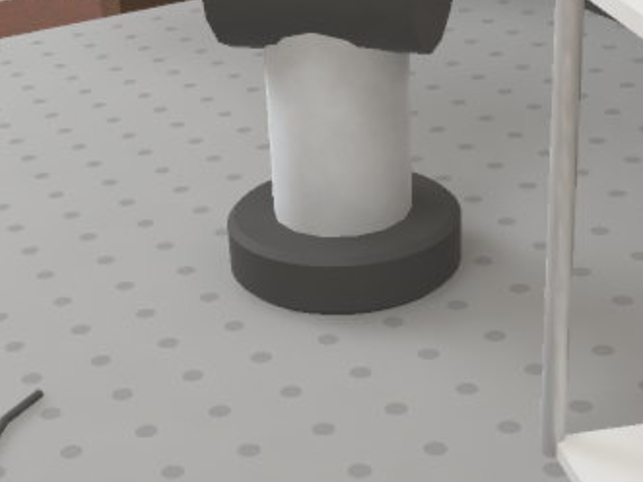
I'd like the distance from the camera to the spot at x=177, y=397. No need to be exact. Don't use digits. Sixty-eight centimetres
The spot at x=406, y=226 is how far from the spot at x=236, y=220? No need to be exact. Don't use digits. Nine centimetres
distance from camera to the spot at x=86, y=323? No need to be exact. Don't use digits. Seventy-six centimetres
For this photo, is the spot at x=272, y=103 or the spot at x=482, y=177 closer to the camera? The spot at x=272, y=103
Looking at this photo, what's the depth of the spot at x=393, y=92? No need to be exact. Don't use digits. Seventy-four centimetres
What depth does the camera see the spot at x=236, y=220 at? No need to be exact. Don't use digits. Seventy-eight centimetres
